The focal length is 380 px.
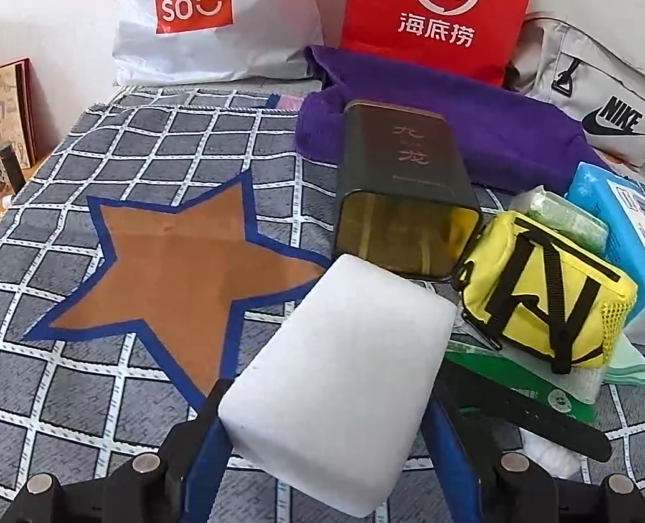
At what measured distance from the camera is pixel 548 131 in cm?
43.3

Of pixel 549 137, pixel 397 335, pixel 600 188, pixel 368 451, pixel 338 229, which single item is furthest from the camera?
pixel 549 137

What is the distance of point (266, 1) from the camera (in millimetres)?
319

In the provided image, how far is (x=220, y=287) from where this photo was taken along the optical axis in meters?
0.21

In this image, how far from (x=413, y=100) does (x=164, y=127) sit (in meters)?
0.28

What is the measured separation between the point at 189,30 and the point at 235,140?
150 millimetres

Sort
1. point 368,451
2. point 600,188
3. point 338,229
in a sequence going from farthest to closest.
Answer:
point 600,188, point 338,229, point 368,451

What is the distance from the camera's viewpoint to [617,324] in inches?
6.57

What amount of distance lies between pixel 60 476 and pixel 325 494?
13.4 cm

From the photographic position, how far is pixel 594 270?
18.1 cm

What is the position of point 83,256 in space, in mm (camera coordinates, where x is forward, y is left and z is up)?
(216, 156, 6)

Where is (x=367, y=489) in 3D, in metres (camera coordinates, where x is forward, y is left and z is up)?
(0.086, -0.011, -0.059)

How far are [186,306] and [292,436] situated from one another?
0.437ft

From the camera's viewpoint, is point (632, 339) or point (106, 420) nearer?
point (106, 420)

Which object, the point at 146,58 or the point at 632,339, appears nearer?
the point at 632,339

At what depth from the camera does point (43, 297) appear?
188 mm

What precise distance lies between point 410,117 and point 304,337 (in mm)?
211

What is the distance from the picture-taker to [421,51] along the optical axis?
427 mm

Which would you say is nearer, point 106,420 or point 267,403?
point 267,403

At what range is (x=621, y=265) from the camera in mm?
221

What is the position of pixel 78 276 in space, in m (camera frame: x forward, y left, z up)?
(0.205, 0.153, -0.007)

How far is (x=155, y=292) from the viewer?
206 millimetres

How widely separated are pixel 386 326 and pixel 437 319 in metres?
0.02
